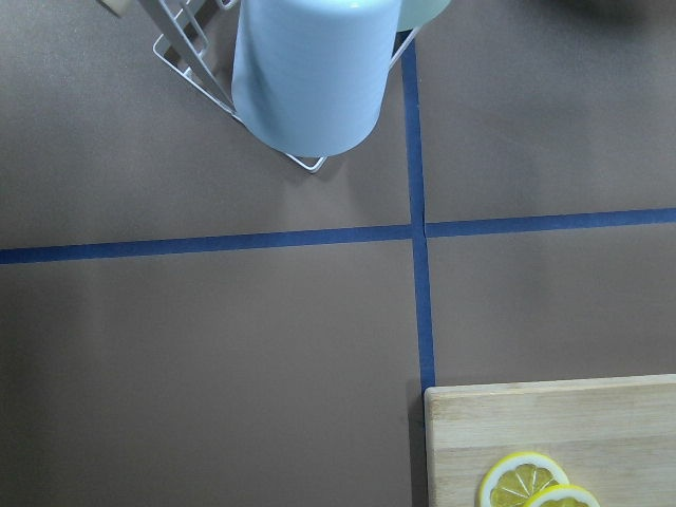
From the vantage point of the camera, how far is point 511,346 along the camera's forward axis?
33.1cm

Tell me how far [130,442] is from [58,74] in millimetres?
253

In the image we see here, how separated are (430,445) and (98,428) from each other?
0.22 m

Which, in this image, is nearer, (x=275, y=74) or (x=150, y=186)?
(x=275, y=74)

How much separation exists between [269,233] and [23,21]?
0.722 ft

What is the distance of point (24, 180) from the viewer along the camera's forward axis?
13.00 inches

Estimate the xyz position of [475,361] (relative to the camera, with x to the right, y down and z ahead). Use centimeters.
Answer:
(9.2, 7.1, 33.1)

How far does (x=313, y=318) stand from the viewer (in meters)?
0.33

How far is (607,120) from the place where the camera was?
330 mm

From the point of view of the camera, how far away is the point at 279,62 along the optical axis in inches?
7.57

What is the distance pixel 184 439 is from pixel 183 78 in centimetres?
24.3

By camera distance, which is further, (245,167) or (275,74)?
(245,167)

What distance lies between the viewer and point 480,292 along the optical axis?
1.085ft

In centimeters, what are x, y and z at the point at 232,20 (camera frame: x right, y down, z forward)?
(-7.1, -15.8, 32.9)

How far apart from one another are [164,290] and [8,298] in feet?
0.35

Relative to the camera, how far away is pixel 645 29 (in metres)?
0.33

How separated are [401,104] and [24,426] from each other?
33.5 cm

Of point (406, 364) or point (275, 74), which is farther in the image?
point (406, 364)

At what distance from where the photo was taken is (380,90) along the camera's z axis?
0.22 metres

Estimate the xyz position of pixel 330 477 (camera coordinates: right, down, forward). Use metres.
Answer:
(-0.006, 0.149, 0.331)

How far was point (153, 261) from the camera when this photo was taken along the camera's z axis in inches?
13.01
